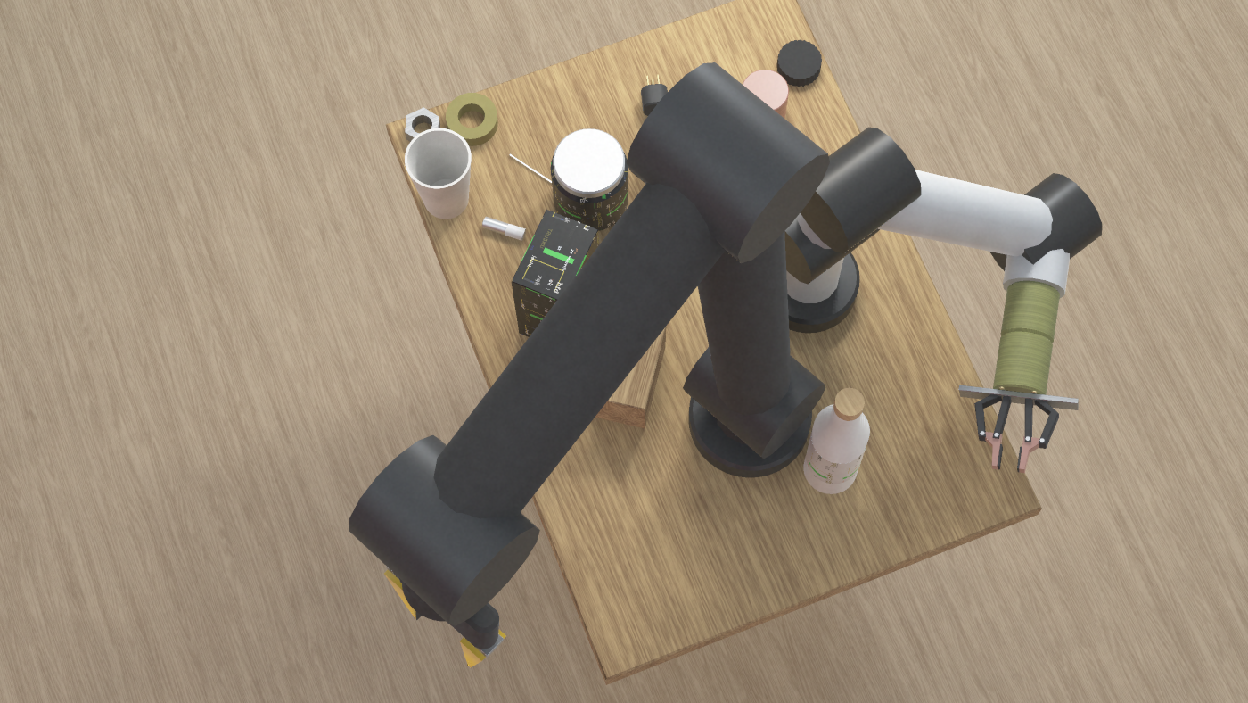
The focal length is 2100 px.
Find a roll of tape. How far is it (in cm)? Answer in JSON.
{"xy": [476, 105], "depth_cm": 248.9}
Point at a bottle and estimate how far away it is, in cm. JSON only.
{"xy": [837, 443], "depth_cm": 219.1}
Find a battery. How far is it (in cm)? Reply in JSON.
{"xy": [504, 228], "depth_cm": 243.5}
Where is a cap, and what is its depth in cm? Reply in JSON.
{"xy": [799, 62], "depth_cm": 250.1}
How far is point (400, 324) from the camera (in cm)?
306.0
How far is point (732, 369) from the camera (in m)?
2.04
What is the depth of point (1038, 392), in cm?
223.4
